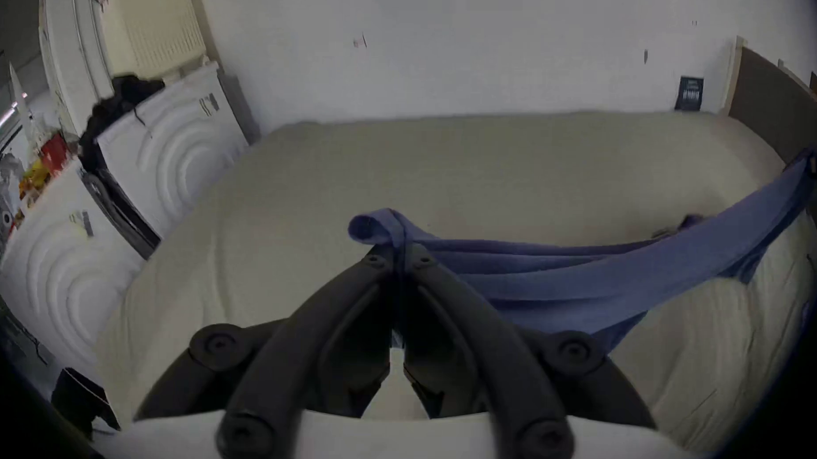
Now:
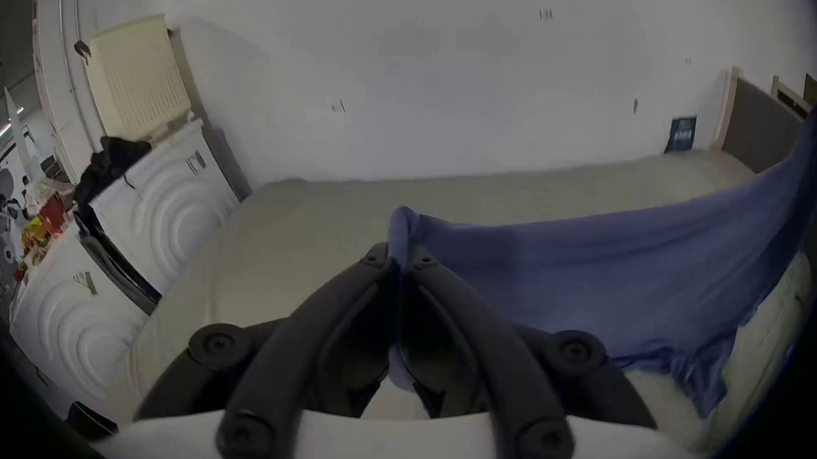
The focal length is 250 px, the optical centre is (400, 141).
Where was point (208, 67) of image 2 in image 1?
[225, 12]
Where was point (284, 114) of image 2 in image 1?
[303, 53]
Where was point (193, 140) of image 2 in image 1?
[208, 82]
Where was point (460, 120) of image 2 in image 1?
[479, 55]
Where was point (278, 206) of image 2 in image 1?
[293, 142]
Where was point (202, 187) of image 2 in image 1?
[213, 128]
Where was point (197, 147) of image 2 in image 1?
[211, 88]
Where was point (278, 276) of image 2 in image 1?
[293, 200]
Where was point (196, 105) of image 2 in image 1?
[211, 51]
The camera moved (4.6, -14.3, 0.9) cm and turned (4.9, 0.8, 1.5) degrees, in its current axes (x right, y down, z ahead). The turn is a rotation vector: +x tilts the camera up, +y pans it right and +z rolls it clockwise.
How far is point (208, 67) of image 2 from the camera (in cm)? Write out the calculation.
Match in image 1: (225, 12)
Lens distortion: too large to triangulate
Estimated depth ≈ 81.3 cm
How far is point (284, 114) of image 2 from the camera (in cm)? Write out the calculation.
Match in image 1: (303, 53)
Lens distortion: too large to triangulate
Estimated depth ≈ 83.8 cm
